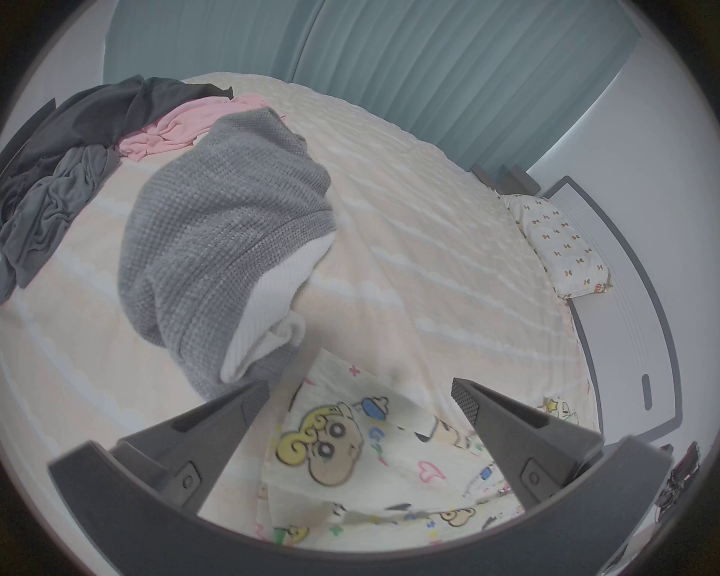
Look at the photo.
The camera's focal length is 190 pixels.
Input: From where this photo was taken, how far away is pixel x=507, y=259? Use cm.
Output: 43.0 centimeters, roughly.
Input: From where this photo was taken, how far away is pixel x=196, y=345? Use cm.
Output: 6.8 centimeters, roughly.
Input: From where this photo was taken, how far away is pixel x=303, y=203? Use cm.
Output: 13.2 centimeters, roughly.
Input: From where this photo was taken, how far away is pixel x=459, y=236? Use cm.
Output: 34.8 centimeters, roughly.
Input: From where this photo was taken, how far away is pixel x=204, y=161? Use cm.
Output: 7.4 centimeters, roughly.
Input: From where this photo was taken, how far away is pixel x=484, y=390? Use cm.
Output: 7.0 centimeters, roughly.
